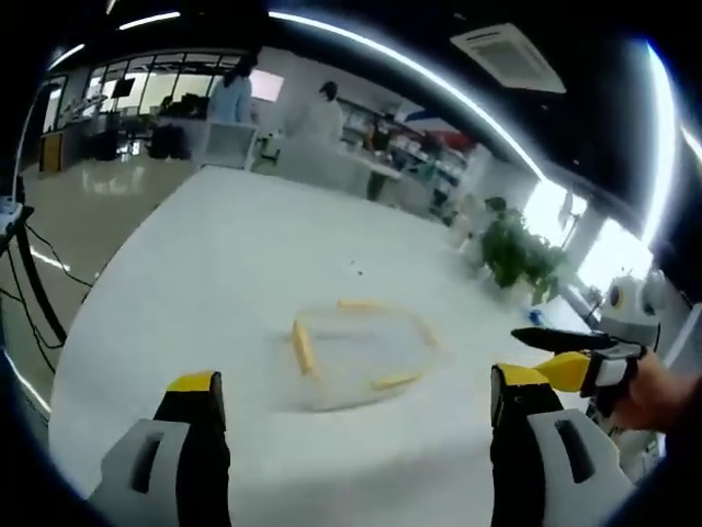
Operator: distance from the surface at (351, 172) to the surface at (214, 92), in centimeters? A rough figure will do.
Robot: Around 177 centimeters.
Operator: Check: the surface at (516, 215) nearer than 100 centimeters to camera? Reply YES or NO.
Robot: YES
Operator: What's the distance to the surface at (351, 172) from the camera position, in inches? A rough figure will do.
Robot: I'd say 40 inches.
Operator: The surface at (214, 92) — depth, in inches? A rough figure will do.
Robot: The depth is 55 inches.
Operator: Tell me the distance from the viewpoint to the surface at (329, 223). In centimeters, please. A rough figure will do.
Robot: I'd say 68 centimeters.
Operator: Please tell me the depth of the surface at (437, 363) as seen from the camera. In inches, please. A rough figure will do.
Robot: It's about 14 inches away.
